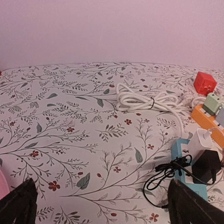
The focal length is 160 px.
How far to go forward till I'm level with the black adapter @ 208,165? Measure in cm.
Something like 6.9 cm.

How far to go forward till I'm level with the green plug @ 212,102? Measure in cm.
Something like 24.3 cm.

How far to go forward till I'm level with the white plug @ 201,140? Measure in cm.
Something like 12.0 cm.

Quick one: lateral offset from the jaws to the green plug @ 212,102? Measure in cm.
Should be 27.4 cm right.

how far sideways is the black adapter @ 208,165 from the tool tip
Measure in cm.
15.1 cm right.

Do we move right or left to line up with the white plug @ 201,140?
That's right.

